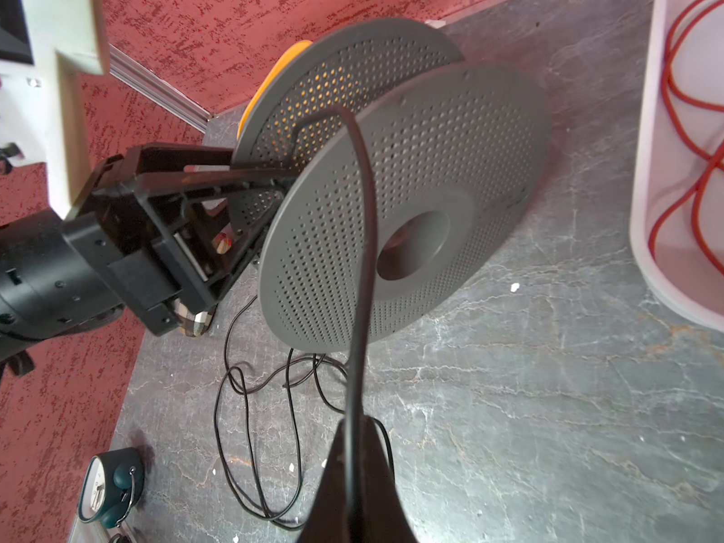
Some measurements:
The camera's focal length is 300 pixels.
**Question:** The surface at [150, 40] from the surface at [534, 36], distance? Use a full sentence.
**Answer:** The 3D distance between the surface at [150, 40] and the surface at [534, 36] comes to 61 centimeters.

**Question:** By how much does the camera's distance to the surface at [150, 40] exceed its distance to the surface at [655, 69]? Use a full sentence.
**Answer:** The depth gap between the surface at [655, 69] and the farther surface at [150, 40] is 34 centimeters.

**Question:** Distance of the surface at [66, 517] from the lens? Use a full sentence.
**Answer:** By my estimate, the surface at [66, 517] is 59 centimeters from the camera.

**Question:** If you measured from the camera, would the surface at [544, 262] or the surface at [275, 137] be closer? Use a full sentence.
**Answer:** Comparing the surface at [544, 262] with the surface at [275, 137], the nearer to the camera is the surface at [275, 137].

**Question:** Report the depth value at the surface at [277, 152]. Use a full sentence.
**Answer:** The distance from the camera to the surface at [277, 152] is 17 centimeters.

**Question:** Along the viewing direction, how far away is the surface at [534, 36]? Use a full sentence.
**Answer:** From the viewpoint of this photo, the surface at [534, 36] is 29 centimeters away.

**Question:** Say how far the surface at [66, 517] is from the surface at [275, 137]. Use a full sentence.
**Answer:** The Euclidean distance from the surface at [66, 517] to the surface at [275, 137] measures 85 centimeters.

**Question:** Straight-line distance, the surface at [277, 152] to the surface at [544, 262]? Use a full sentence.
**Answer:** The surface at [277, 152] and the surface at [544, 262] are 21 centimeters apart.

